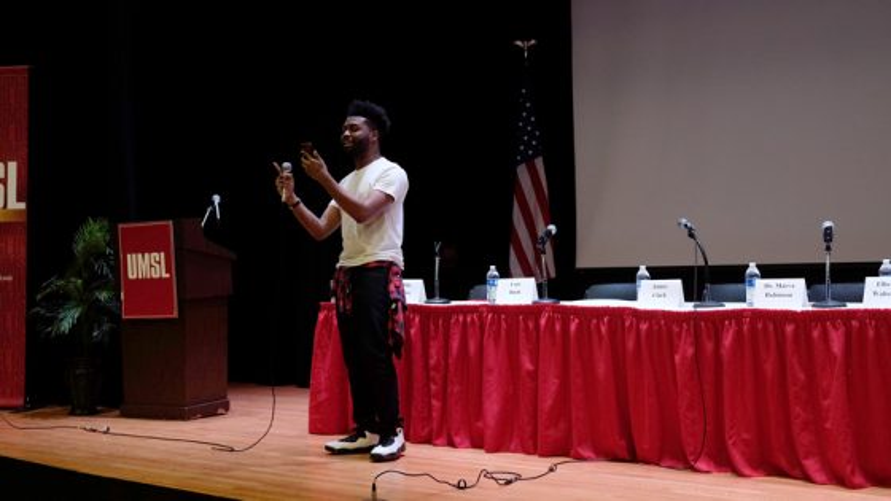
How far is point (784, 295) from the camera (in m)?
3.498
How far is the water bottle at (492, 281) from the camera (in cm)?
428.1
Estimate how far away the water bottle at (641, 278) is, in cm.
402.1
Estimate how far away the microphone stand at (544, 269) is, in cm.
411.3
